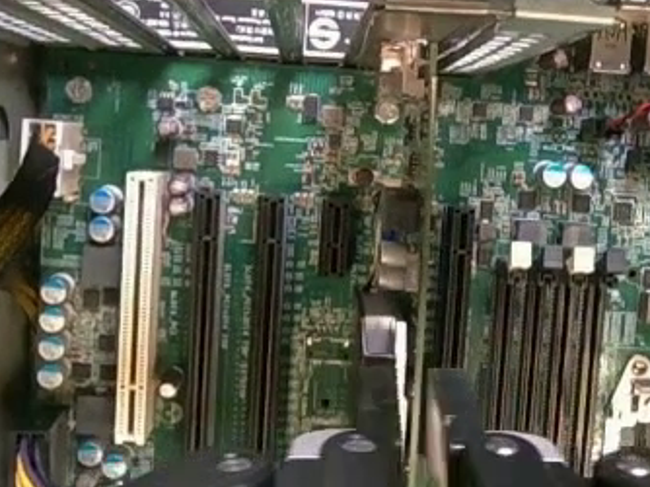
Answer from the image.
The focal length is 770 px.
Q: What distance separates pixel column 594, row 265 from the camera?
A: 245 millimeters or so.
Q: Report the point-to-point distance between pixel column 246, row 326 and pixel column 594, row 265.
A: The distance is about 115 millimeters.
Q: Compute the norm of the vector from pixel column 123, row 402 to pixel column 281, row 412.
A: Best guess: 51 millimeters.
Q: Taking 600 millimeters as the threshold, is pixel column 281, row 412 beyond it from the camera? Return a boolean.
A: False
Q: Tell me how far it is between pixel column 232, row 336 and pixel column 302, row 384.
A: About 29 millimeters.
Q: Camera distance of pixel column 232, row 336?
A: Estimated at 258 millimeters.
